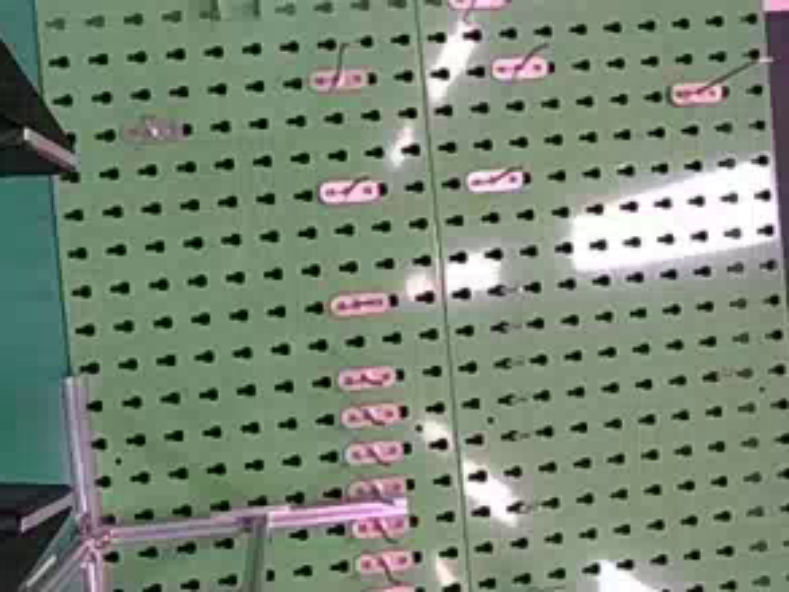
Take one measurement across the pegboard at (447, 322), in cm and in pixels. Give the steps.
Real span ≈ 99.2 cm
Endpoints: (68, 322), (787, 322)
Span in the image = 787 − 68 = 719 px
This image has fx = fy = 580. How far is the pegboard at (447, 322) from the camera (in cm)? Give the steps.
Distance from the camera = focal length × real span / span in the image = 580 × 99.2 / 719 = 80.0 cm
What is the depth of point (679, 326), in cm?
80.8
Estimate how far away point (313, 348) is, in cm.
78.3
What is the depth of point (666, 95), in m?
0.803
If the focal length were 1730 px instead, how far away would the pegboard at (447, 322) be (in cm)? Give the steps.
Distance from the camera = focal length × real span / span in the image = 1730 × 99.2 / 719 = 238.7 cm
